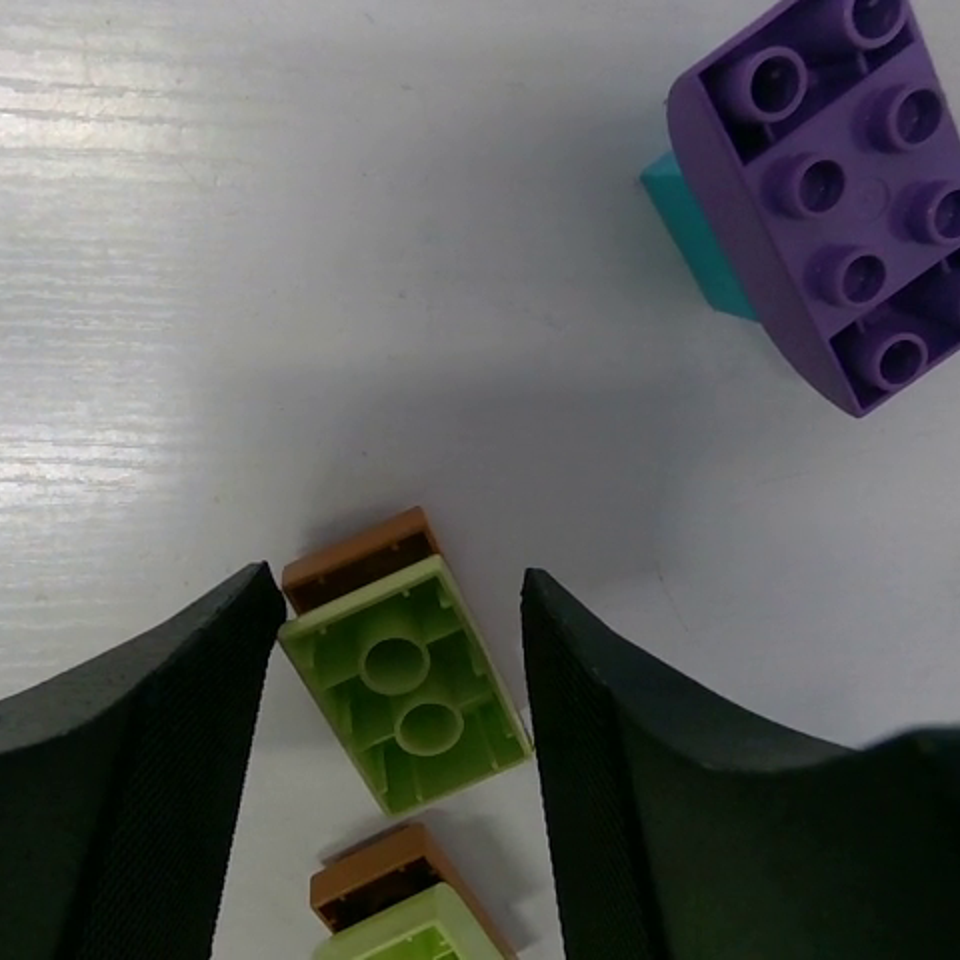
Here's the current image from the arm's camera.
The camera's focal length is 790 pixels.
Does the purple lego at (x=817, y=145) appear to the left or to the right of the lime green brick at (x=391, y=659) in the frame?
right
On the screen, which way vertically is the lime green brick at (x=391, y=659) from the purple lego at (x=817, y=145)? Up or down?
down
